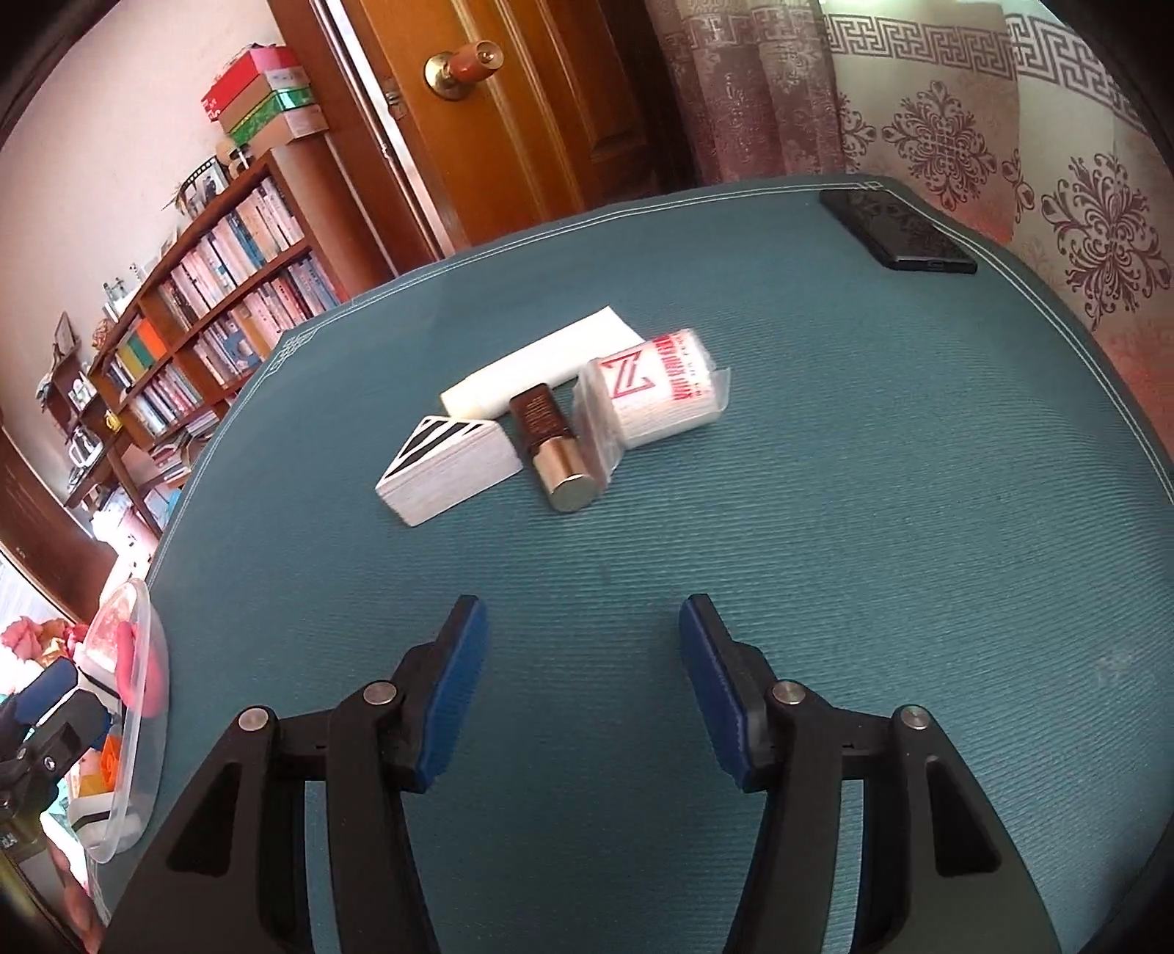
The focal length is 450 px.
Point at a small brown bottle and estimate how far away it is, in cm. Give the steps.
Position in the image: (548, 439)
Edges: (531, 460), (575, 439)
Apparent size = √((575 - 531)² + (460 - 439)²) = 49 px
Physical size ≈ 1.9 cm
Depth = focal length · physical size / apparent size = 450 · 1.9 / 49 = 17.4 cm
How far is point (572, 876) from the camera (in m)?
0.09
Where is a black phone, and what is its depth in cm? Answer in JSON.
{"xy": [902, 240], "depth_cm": 21.5}
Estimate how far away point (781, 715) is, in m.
0.07
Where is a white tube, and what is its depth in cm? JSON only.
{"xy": [556, 356], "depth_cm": 21.1}
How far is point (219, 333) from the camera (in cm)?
105.1
